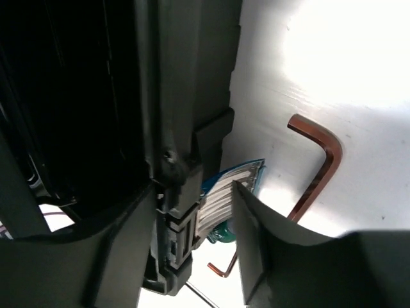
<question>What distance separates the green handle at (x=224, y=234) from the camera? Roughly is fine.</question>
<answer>It's about 27 centimeters away.</answer>
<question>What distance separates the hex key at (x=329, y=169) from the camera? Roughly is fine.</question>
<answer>It's about 19 centimeters away.</answer>
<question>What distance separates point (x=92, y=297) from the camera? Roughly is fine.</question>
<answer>It's about 7 centimeters away.</answer>
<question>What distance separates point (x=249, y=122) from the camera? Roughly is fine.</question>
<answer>It's about 22 centimeters away.</answer>
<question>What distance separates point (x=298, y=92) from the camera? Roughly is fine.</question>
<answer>It's about 18 centimeters away.</answer>
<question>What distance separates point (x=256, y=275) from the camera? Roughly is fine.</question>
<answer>It's about 8 centimeters away.</answer>
